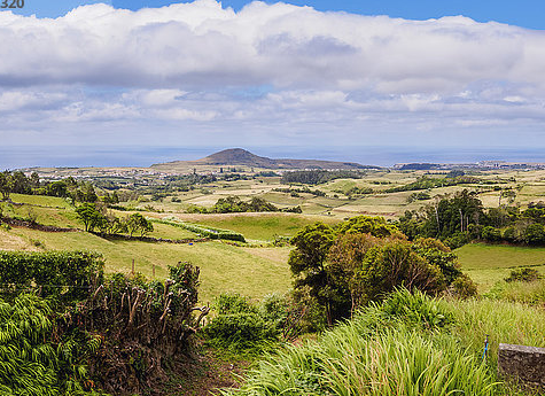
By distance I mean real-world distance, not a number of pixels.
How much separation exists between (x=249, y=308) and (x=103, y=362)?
8504 mm

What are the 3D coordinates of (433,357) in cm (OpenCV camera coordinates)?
(165, 164, 415)

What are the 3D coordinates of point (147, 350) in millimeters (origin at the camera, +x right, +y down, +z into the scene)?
(-2866, 3507, 9458)

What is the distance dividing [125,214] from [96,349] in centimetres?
4666

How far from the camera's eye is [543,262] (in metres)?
41.9

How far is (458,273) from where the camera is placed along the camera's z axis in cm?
1904

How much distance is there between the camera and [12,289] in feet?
31.4

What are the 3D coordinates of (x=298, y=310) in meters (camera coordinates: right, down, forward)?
(1.18, 5.00, 18.10)

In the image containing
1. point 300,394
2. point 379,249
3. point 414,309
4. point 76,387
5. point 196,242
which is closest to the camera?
point 300,394

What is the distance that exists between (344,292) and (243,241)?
3613 centimetres

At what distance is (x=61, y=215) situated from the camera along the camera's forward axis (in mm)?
36726

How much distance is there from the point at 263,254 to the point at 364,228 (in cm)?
1784

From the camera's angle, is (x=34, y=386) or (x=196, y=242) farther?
(x=196, y=242)

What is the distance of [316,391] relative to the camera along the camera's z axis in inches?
163

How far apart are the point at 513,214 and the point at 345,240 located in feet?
197

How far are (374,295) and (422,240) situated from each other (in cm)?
950

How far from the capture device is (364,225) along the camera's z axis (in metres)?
28.2

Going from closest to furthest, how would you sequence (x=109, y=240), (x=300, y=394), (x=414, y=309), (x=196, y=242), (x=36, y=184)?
(x=300, y=394)
(x=414, y=309)
(x=109, y=240)
(x=196, y=242)
(x=36, y=184)

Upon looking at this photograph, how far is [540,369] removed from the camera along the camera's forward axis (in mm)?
4273

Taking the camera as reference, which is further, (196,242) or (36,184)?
(36,184)

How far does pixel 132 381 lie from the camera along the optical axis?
353 inches

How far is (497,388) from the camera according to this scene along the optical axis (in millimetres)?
4288
